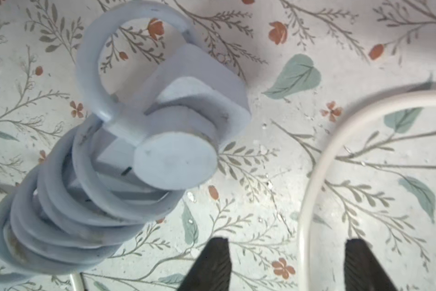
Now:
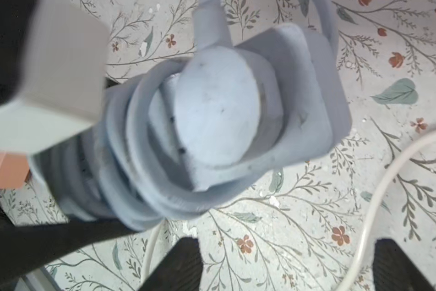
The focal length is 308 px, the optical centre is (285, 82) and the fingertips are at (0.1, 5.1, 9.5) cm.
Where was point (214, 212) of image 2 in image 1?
[138, 284]
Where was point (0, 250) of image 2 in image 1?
out of view
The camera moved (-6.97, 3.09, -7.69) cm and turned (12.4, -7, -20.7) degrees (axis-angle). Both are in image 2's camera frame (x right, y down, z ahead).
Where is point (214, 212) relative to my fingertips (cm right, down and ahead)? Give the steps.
Same point in image 1: (138, 284)
Lens distortion: small
With the camera's turn undone = (138, 284) rotated by (-12.4, 7, 20.7) degrees = (84, 306)
Disparity in x = 84 - 214 = -130 px
Pixels from centre = 84 - 285 = -201 px
Depth = (focal length * move right - pixels from centre * move ahead) / disparity = (308 * (-6.97) - (-201) * (-7.69)) / (-130) = (-2146.76 - 1545.69) / (-130) = -3692.45 / (-130) = 28.4 cm
Right of the camera ≈ -6.6 cm
Down from the camera ≈ 11.2 cm
Offset = (right, down, depth) - fingertips = (-6.6, 11.2, 28.4) - (0.1, 5.1, 9.5) = (-6.7, 6.1, 18.9) cm
Between the fingers? no
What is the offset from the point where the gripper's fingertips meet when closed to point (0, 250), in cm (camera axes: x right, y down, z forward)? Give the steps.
Same point in image 1: out of view, so can't triangulate
Depth by eye ≈ 11.1 cm
Right of the camera ≈ -10.3 cm
Down from the camera ≈ 5.7 cm
Offset = (right, down, depth) - fingertips = (-10.3, 5.7, 11.1) - (0.1, 5.1, 9.5) = (-10.4, 0.6, 1.6) cm
Between the fingers? no
